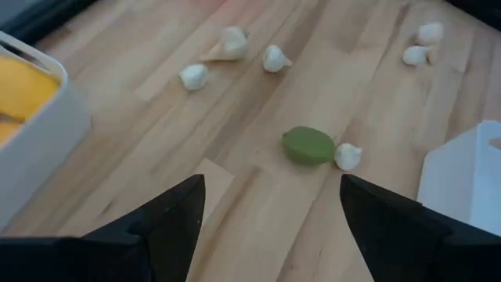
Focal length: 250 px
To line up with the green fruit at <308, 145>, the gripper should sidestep right.
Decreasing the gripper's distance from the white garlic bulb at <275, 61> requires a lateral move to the right.
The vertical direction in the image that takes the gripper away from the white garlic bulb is down.
